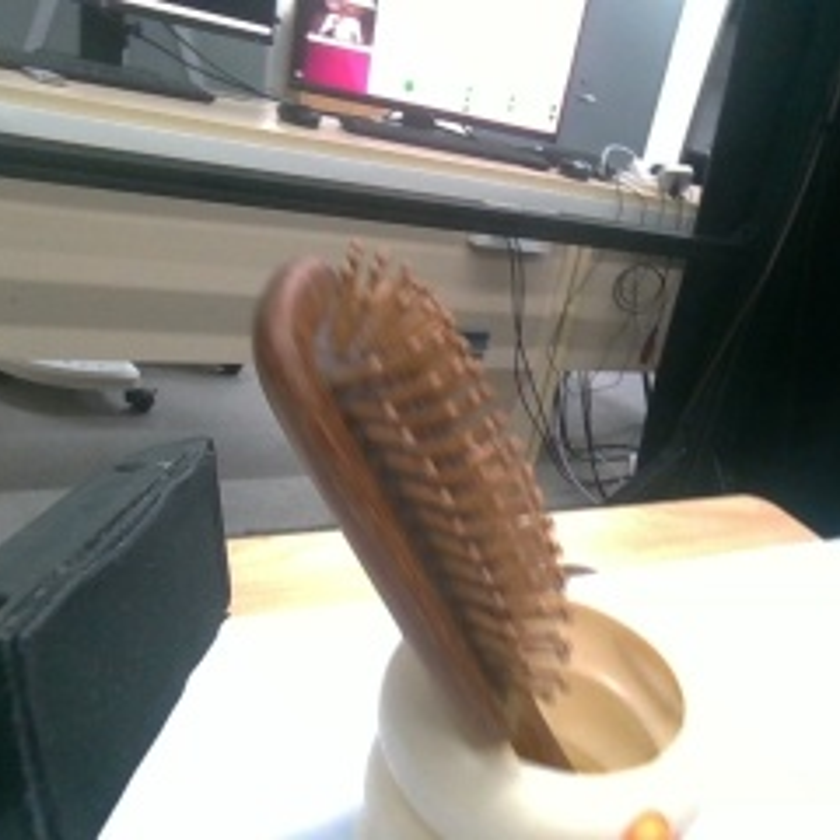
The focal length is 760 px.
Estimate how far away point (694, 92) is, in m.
4.228
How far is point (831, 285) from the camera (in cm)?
139.0
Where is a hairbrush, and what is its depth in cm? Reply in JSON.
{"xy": [376, 390], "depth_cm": 15.2}
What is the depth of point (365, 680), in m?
0.345
